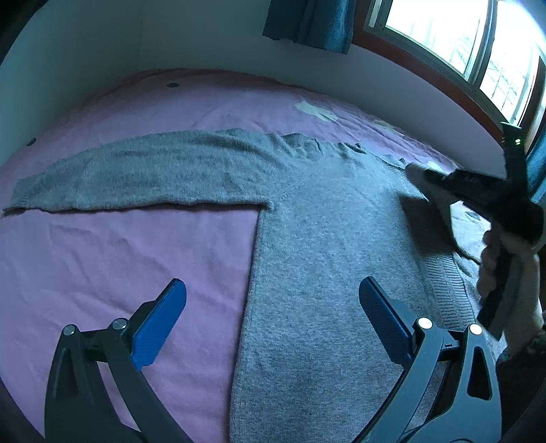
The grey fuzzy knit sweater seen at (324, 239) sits seven inches from the camera.
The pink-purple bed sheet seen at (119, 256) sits five inches from the camera.
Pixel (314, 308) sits five inches from the camera.
